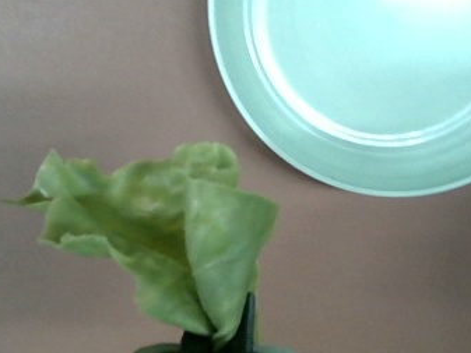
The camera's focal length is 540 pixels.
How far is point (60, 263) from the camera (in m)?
0.322
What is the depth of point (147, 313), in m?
0.133
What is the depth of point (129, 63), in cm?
30.1
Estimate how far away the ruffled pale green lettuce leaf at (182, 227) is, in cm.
14.2
